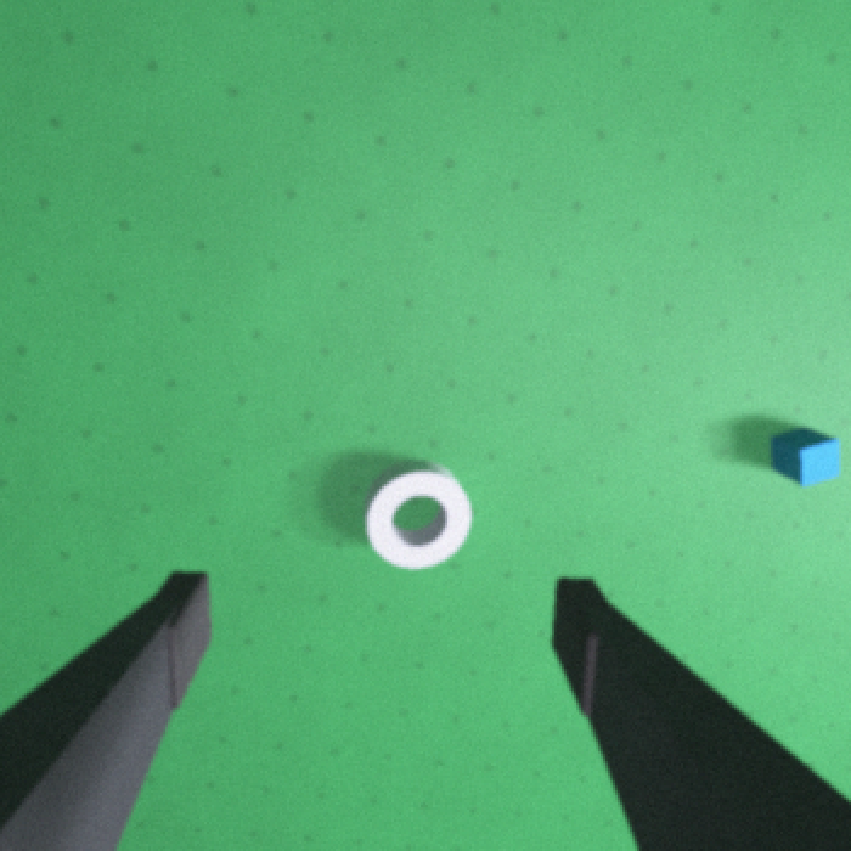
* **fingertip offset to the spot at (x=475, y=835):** right 6 centimetres / down 31 centimetres / forward 21 centimetres
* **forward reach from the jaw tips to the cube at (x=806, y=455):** 20 centimetres
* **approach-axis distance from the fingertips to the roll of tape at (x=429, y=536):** 18 centimetres
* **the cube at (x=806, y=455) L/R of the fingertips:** right
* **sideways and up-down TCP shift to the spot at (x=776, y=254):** right 22 centimetres / up 9 centimetres
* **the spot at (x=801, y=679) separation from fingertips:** 43 centimetres
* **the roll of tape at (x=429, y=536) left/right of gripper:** right
